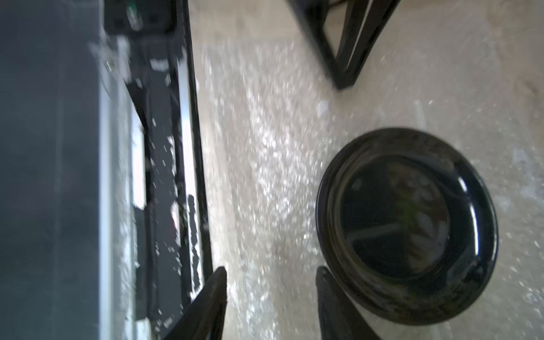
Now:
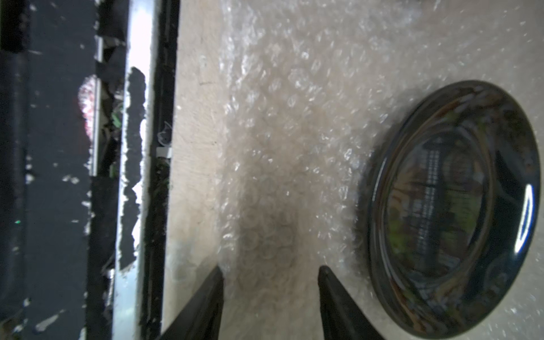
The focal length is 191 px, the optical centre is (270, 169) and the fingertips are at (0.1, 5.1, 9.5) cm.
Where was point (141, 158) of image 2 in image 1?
[196, 232]
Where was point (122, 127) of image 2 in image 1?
[187, 221]
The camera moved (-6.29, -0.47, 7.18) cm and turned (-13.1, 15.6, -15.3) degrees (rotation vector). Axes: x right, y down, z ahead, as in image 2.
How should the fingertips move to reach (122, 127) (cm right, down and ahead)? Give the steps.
Same point in image 1: (187, 221)
Lens distortion: small, but non-square pixels can throw off triangulation
Depth by eye ~ 7.9 cm
Right of the camera = (x - centre x) * depth / focal length = (122 - 270) * 7.9 / 191 = -6.1 cm
Down from the camera = (y - centre y) * depth / focal length = (127 - 169) * 7.9 / 191 = -1.7 cm
Offset = (right, down, depth) - fingertips = (-6.1, -1.7, 7.9) - (0.1, 5.1, 9.5) = (-6.2, -6.8, -1.6) cm
Would closing now pinch that exact spot? no
